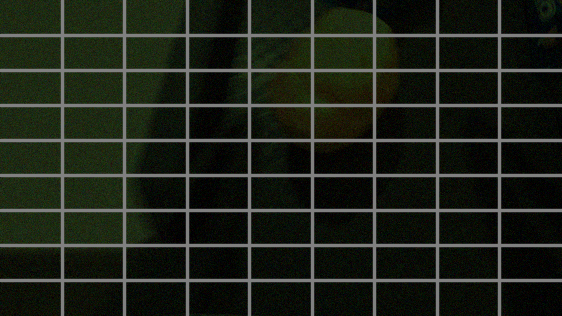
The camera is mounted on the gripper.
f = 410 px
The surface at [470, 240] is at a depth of 22.3 centimetres.
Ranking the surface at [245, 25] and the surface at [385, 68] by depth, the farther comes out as the surface at [245, 25].
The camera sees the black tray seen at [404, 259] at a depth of 22.5 centimetres.
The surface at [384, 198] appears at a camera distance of 23.9 centimetres.
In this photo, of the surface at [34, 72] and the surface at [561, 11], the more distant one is the surface at [34, 72].
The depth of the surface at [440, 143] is 24.5 centimetres.
